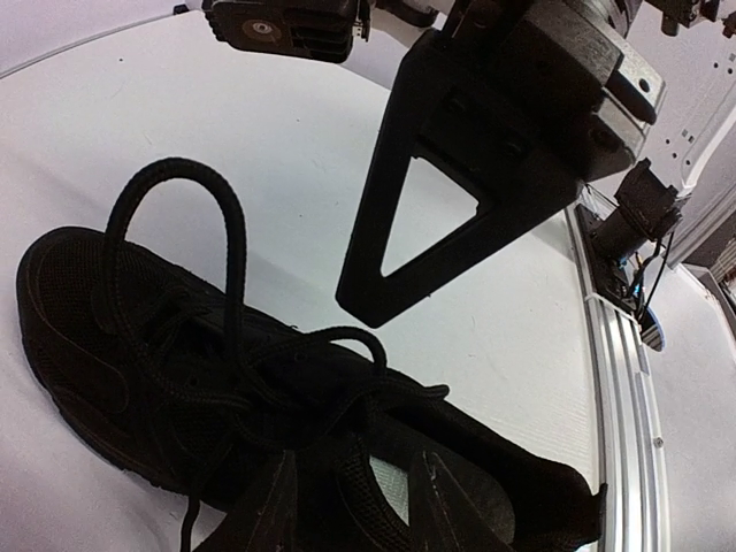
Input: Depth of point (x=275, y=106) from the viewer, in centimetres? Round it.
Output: That's 41 centimetres.
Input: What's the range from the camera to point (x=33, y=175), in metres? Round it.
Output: Depth: 0.23 metres.
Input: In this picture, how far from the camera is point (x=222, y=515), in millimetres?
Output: It's roughly 155 millimetres from the lens.
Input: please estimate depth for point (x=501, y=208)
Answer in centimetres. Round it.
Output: Its depth is about 11 centimetres.
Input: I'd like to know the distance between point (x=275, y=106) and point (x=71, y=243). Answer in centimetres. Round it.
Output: That's roughly 32 centimetres.
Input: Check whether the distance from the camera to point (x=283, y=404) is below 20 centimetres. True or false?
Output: True
